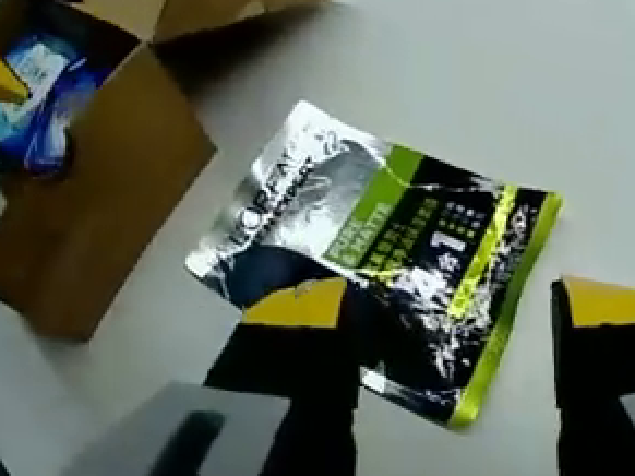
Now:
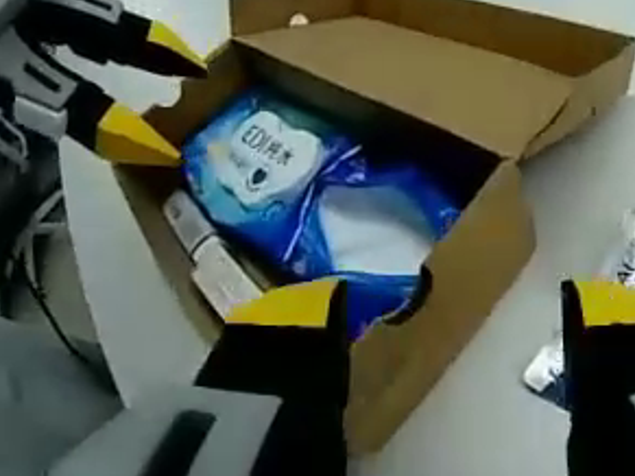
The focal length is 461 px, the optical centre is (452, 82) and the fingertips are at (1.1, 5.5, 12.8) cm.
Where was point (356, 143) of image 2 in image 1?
[82, 56]
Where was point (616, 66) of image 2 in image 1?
out of view
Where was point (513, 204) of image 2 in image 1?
[161, 88]
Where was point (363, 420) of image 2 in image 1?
[37, 296]
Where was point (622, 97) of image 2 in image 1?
[324, 2]
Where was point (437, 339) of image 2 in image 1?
[110, 223]
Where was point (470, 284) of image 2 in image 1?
[134, 165]
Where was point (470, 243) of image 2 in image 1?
[116, 119]
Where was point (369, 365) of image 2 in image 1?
[10, 231]
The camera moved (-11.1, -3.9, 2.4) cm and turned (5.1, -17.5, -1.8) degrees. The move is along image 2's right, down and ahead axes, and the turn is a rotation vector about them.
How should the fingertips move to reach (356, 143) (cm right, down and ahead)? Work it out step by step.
In image 1: (82, 56)
Lens distortion: too large to triangulate
Depth by eye ≈ 29.4 cm
Right of the camera ≈ -6.3 cm
Down from the camera ≈ 4.0 cm
From the fingertips = (right, down, depth) - fingertips = (-6.3, 4.0, 29.4) - (1.1, 5.5, 12.8) = (-7.4, -1.5, 16.6) cm
If I closed now, would that point be between the fingertips? no
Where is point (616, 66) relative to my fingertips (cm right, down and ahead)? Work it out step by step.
In image 1: out of view, so can't triangulate
Depth by eye ≈ 26.0 cm
Right of the camera ≈ 9.7 cm
Down from the camera ≈ -0.9 cm
From the fingertips = (right, down, depth) - fingertips = (9.7, -0.9, 26.0) - (1.1, 5.5, 12.8) = (8.6, -6.4, 13.2) cm
If I closed now, would that point be between the fingertips? no
